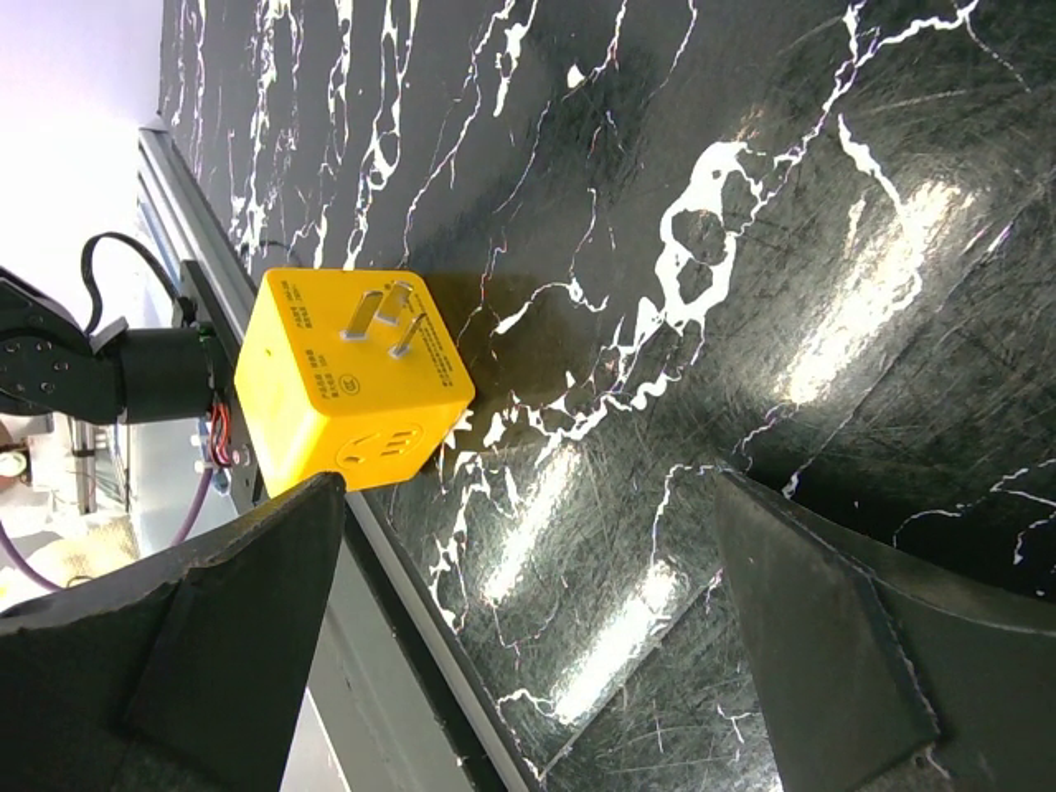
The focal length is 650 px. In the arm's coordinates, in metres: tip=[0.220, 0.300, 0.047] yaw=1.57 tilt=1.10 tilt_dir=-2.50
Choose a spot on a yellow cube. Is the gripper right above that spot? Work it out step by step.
Yellow cube: at (353, 383)
Where the gripper would land: (635, 467)
Error right in the image ≈ -0.077 m
Error up in the image ≈ 0.022 m
Image right, in the arm's axes = (cos(yaw), sin(yaw)) = (cos(1.57), sin(1.57)) = (0.001, 1.000)
Image up, in the arm's axes = (-sin(yaw), cos(yaw)) = (-1.000, 0.001)
Move = error right × image right + error up × image up = -0.077 × (0.001, 1.000) + 0.022 × (-1.000, 0.001) = (-0.022, -0.077) m
Target = tip + move = (0.220, 0.300) + (-0.022, -0.077) = (0.198, 0.223) m
Length of the move = √((-0.022)² + (-0.077)²) = 0.080 m
Lined up (within 0.02 m)? 0.080 ≥ 0.02, so no
